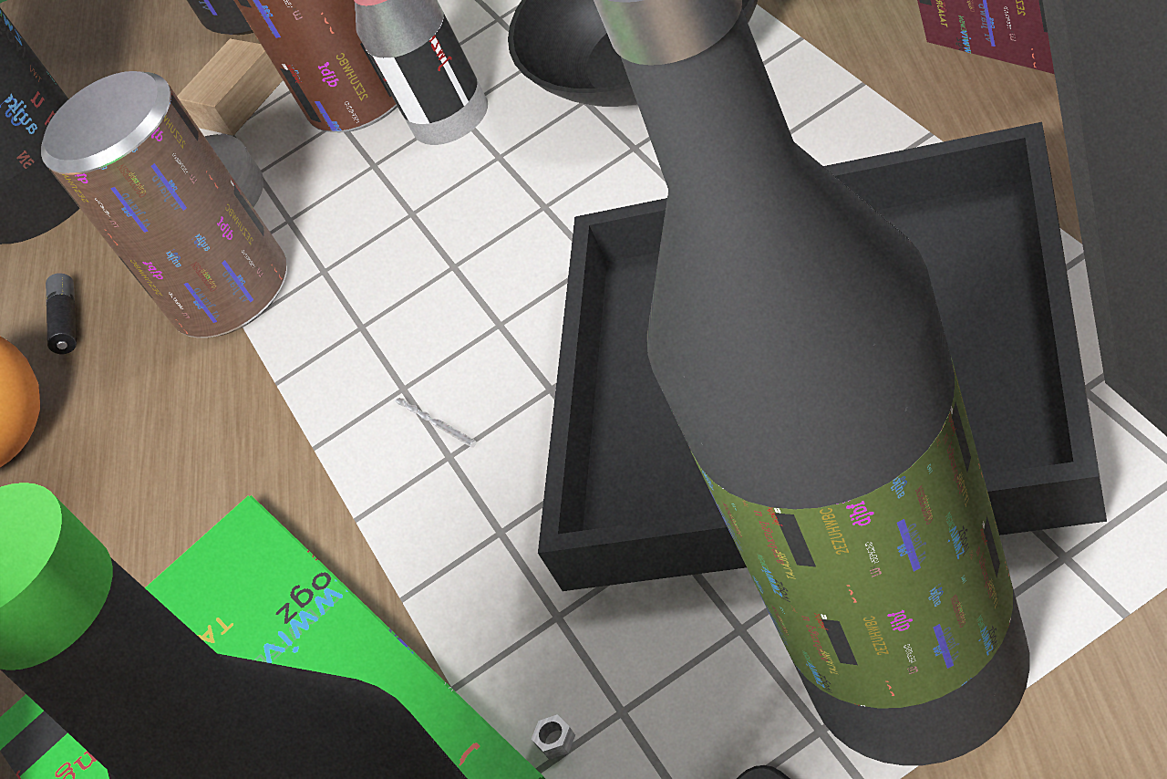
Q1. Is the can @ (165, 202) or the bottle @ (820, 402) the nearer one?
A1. the bottle

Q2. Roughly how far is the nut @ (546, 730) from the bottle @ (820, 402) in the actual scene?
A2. 236 millimeters

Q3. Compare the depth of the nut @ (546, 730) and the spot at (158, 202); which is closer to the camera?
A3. the nut @ (546, 730)

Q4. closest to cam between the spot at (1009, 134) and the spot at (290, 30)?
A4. the spot at (1009, 134)

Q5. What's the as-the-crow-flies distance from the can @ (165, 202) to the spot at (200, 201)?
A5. 18 millimeters

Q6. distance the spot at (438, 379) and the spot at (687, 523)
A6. 177 millimeters

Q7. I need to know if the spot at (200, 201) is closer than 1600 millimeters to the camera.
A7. yep

